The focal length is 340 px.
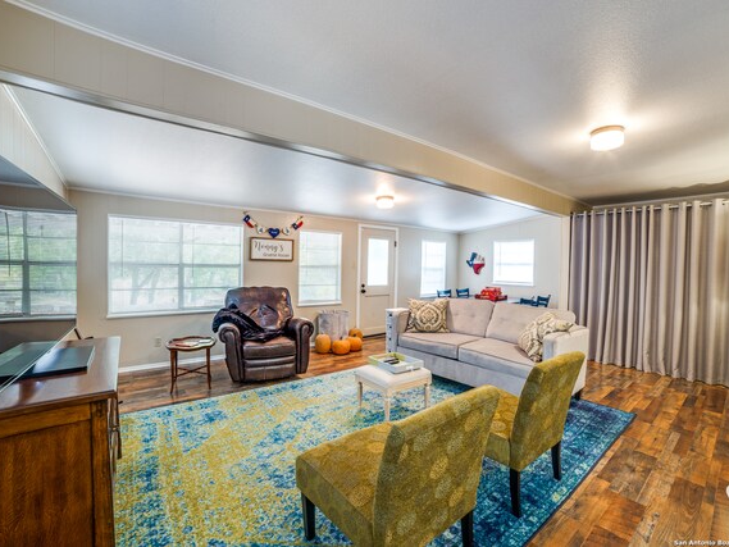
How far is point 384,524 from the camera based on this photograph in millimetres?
1175

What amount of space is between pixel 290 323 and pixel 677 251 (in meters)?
4.74

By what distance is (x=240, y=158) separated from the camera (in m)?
2.97

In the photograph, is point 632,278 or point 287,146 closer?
point 287,146

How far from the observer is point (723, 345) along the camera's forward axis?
3.70 meters

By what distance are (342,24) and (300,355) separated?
331cm

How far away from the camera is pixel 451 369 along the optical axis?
11.9ft

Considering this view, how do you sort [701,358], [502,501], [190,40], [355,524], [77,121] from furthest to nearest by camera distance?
1. [701,358]
2. [77,121]
3. [502,501]
4. [190,40]
5. [355,524]

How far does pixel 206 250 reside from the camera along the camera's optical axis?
15.5 ft

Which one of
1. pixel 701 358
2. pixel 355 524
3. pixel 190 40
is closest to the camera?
pixel 355 524

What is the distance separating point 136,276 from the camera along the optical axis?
14.1 feet

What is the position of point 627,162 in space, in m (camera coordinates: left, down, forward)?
(-2.45, -1.04, 3.11)

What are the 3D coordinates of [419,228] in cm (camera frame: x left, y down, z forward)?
(-115, -93, 705)

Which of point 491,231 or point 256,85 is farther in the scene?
point 491,231

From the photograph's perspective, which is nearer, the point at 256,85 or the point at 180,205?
the point at 256,85

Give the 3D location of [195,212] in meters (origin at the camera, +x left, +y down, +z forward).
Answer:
(2.23, -0.82, 4.59)

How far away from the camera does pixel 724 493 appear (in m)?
1.95

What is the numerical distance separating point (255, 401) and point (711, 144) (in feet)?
14.5

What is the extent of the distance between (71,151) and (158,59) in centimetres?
178

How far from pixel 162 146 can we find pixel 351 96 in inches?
64.5

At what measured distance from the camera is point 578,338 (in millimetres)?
3204

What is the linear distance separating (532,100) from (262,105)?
1.60 meters

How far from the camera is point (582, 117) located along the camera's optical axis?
2212 mm
